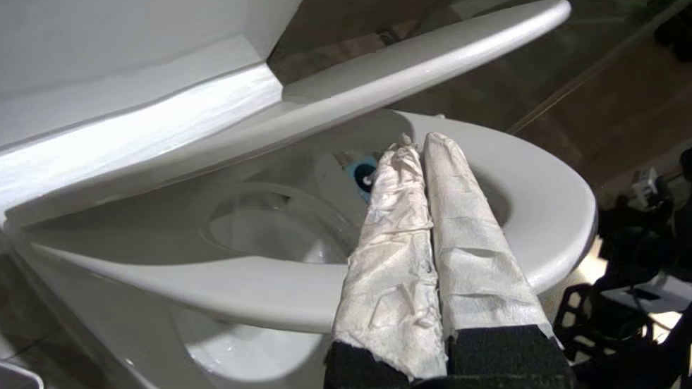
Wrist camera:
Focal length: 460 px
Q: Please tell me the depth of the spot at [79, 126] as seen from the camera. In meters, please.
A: Depth: 0.537 m.
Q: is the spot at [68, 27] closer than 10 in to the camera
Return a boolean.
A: false
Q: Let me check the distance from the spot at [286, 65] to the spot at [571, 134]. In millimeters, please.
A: I get 1045 mm.
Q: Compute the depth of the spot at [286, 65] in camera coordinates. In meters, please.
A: Close to 1.250 m.
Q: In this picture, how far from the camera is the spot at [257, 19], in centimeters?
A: 58.0 cm or so.
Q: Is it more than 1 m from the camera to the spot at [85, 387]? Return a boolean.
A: false
